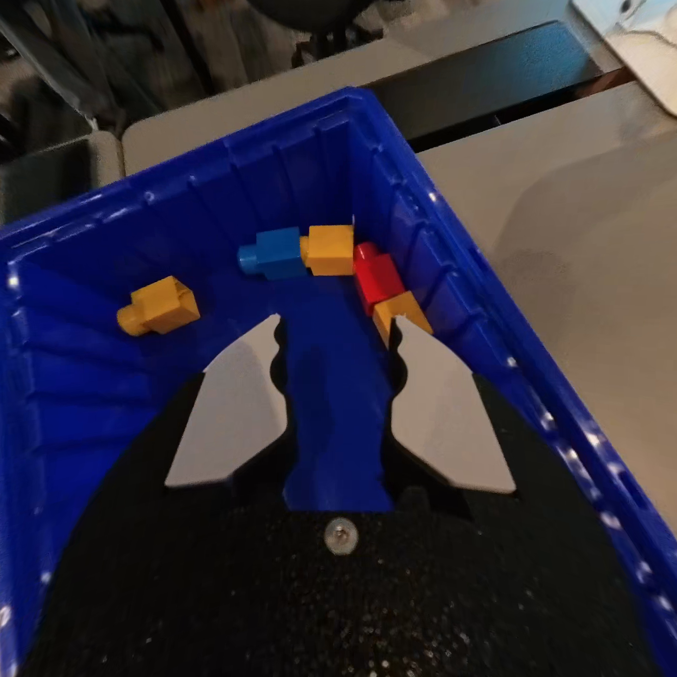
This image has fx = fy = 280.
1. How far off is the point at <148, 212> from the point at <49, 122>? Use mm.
It's about 2199 millimetres.
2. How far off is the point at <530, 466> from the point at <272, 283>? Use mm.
It's about 243 millimetres.
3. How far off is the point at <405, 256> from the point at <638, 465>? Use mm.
It's about 225 millimetres.
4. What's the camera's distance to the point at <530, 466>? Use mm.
Depth: 65 millimetres.
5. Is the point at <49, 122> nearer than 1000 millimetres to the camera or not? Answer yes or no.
no
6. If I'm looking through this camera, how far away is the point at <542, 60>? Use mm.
The point at <542, 60> sits about 310 millimetres away.
